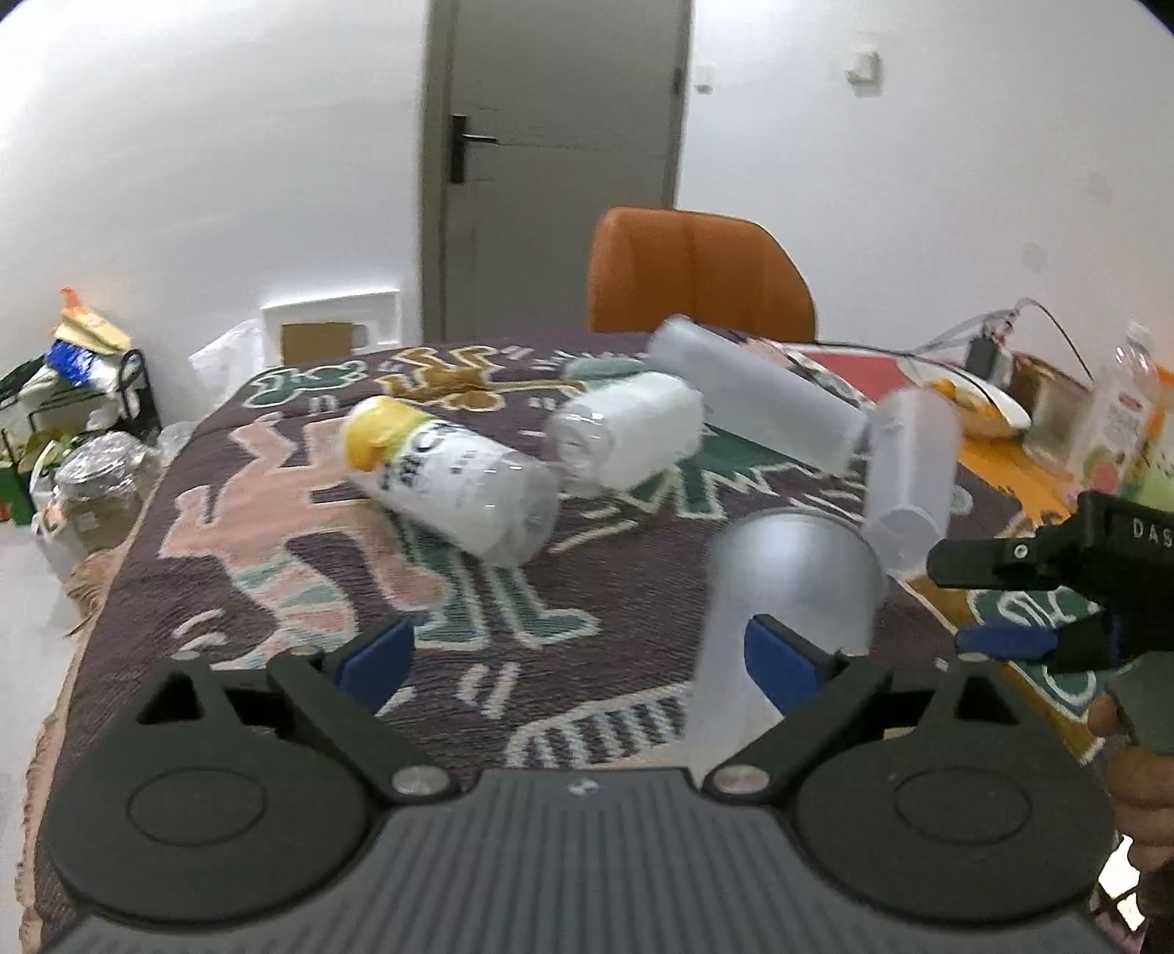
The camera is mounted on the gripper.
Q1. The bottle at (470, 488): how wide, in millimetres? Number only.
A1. 56

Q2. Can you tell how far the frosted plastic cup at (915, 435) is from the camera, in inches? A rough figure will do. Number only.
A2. 13

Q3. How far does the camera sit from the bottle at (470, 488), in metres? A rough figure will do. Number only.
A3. 0.27

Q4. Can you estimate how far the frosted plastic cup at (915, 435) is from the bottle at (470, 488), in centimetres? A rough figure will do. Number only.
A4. 30

